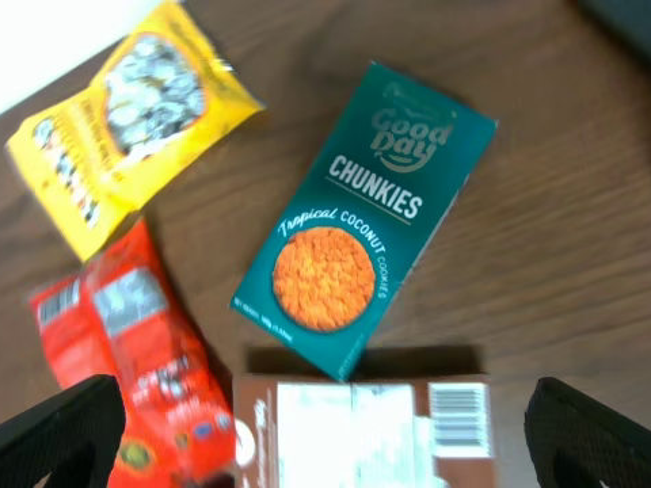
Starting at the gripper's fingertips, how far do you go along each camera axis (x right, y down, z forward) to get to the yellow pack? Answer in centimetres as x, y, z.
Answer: (-13.9, -10.1, 19.7)
